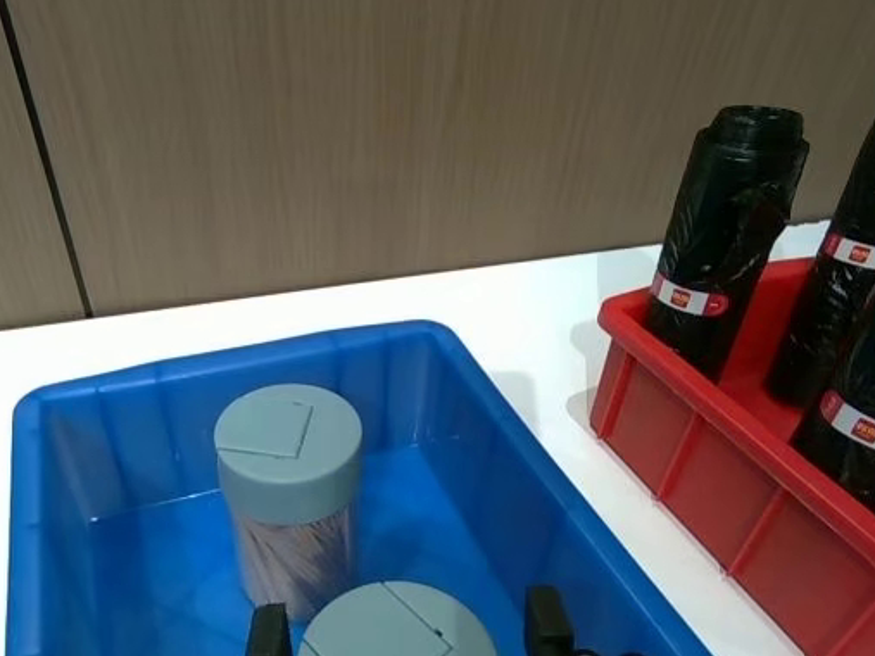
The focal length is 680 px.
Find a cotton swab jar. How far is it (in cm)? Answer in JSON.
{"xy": [285, 437], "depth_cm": 21.1}
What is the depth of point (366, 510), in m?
0.301
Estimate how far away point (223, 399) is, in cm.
27.4
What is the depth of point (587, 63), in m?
0.426
